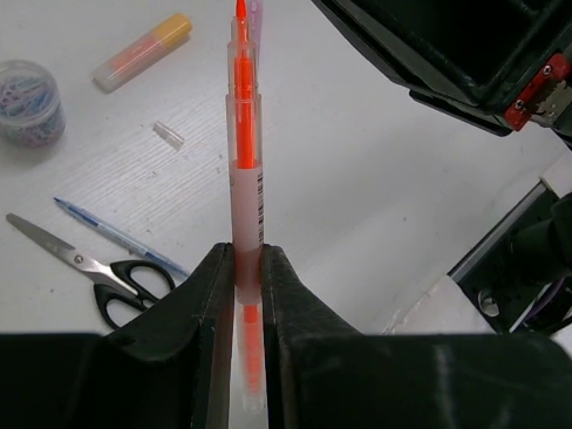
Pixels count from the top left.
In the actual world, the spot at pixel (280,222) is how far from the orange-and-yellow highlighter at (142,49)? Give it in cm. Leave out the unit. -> 22.2
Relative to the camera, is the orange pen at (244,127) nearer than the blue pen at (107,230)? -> Yes
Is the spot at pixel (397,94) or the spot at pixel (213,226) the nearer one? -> spot at pixel (213,226)
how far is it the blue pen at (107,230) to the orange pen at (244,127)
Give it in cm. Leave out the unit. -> 30.8
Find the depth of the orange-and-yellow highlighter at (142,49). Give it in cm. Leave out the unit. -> 45.0
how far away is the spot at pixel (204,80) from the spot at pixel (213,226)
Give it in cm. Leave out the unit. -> 16.1
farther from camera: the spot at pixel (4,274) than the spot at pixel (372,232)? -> No
